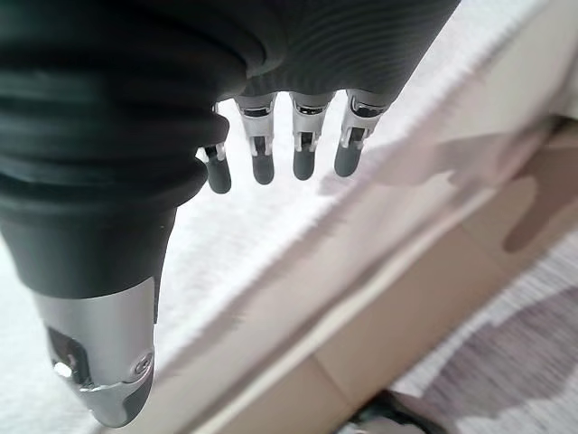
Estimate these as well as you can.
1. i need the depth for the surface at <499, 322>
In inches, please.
Close to 16.4 inches.
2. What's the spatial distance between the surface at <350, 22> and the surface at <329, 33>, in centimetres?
Somewhere around 0.6 centimetres.
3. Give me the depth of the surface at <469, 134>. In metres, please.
Somewhere near 0.262 metres.
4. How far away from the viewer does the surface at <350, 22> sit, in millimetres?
The depth is 67 millimetres.
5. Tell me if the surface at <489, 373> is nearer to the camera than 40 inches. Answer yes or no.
yes
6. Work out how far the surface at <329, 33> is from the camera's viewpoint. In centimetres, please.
It's about 7.1 centimetres away.
